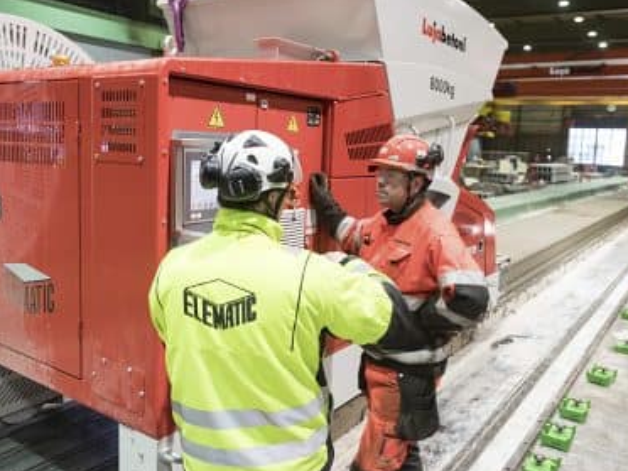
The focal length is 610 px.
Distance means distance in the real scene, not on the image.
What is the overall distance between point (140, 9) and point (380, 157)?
13.7 m

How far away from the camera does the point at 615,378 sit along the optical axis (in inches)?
168

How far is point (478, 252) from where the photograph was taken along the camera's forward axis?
11.6 ft

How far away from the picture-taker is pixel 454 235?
6.80 ft

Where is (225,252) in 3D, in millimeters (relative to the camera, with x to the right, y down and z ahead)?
(-194, 38, 1352)

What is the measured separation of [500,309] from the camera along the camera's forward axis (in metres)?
5.75

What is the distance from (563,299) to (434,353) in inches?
201

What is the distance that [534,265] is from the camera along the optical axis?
272 inches

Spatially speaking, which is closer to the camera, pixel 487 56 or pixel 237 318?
pixel 237 318

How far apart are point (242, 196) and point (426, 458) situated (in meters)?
2.13

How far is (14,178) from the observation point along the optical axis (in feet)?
7.72

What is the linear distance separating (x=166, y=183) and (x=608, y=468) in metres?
2.61

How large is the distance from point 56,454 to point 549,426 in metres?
2.46

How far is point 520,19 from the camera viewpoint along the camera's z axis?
18.4m

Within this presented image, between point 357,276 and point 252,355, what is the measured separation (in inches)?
11.6

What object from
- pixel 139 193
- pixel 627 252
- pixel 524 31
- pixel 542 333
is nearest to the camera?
pixel 139 193

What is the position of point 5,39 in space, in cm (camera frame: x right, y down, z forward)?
(-132, -84, 269)

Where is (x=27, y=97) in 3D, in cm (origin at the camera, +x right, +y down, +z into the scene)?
(-103, -50, 226)

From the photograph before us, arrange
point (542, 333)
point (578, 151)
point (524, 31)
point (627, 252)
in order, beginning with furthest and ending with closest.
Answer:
point (578, 151) > point (524, 31) > point (627, 252) > point (542, 333)

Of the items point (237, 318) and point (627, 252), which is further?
point (627, 252)

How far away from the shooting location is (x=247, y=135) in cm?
144

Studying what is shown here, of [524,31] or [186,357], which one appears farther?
[524,31]

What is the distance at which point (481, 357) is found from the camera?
181 inches
